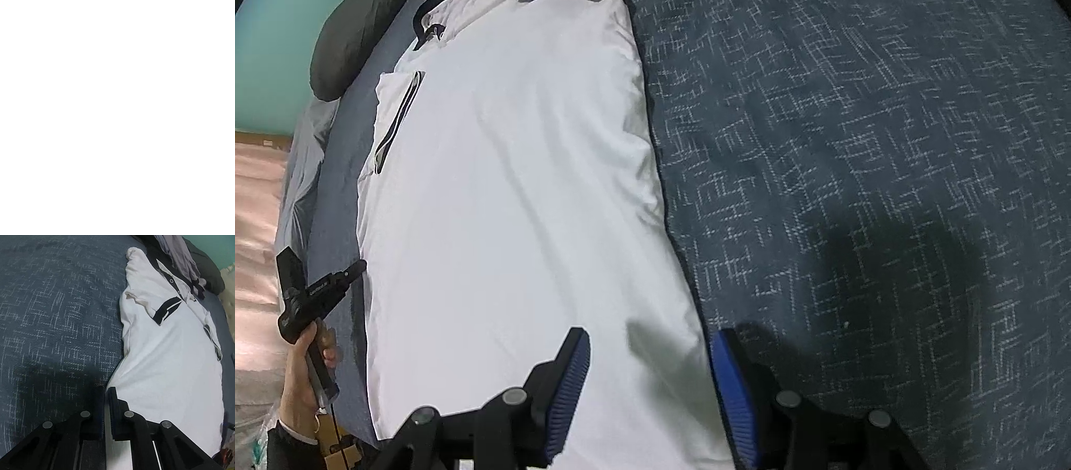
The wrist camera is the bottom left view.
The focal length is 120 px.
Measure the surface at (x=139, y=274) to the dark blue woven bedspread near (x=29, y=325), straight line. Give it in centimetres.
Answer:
Straight line: 22.0 centimetres.
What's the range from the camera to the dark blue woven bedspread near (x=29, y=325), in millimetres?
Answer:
104 millimetres, roughly.
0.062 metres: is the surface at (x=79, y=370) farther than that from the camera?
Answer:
yes
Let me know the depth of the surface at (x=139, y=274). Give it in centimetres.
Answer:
The depth is 21.1 centimetres.
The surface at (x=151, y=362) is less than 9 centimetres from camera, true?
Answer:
no
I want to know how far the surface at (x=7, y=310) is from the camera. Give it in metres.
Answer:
Approximately 0.092 metres.
